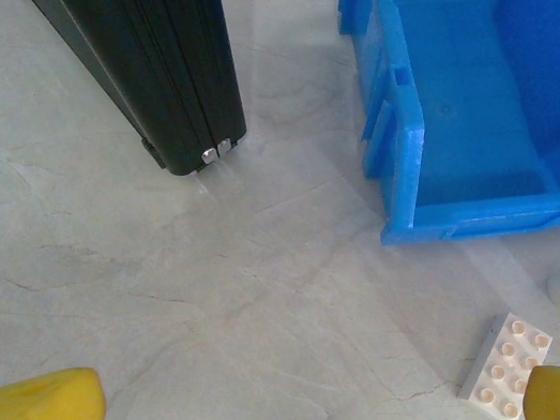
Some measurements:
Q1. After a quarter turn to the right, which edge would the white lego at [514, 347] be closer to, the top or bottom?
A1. bottom

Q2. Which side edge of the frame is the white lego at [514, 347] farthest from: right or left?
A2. left

